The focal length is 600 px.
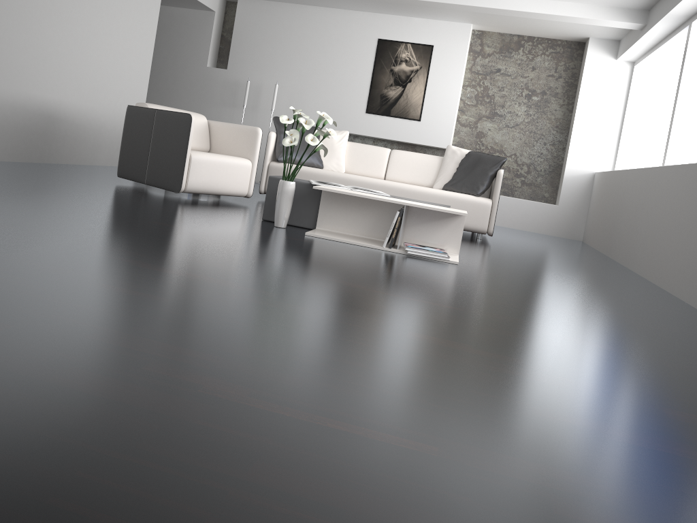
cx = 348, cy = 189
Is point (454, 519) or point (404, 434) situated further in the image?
point (404, 434)

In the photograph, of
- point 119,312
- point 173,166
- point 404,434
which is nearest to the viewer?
point 404,434

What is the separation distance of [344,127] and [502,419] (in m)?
6.90

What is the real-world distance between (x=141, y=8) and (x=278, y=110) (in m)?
2.26

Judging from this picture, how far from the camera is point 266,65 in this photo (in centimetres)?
832

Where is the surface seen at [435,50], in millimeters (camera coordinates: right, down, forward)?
(1132, -1819, 7821)

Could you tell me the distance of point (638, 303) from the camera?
3.32m

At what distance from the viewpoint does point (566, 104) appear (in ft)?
25.4

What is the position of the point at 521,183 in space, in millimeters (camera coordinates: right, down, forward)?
(2275, -79, 7872)

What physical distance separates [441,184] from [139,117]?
9.39 feet

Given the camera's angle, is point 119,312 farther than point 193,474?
Yes

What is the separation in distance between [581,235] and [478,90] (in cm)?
228

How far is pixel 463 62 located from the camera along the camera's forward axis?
7.75m

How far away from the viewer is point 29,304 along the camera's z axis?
1.58 metres

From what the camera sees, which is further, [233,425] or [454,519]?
[233,425]

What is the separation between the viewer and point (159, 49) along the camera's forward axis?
28.5 feet

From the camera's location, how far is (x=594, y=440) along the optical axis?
131cm

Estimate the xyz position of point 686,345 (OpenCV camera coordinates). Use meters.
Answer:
(1.37, 0.63, 2.44)

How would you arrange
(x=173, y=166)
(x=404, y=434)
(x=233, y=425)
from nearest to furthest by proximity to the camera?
(x=233, y=425)
(x=404, y=434)
(x=173, y=166)

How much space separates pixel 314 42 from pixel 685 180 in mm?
5316

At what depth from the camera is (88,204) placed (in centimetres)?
353

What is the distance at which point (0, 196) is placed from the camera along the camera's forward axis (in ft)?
10.8

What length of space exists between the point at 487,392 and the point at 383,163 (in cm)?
470
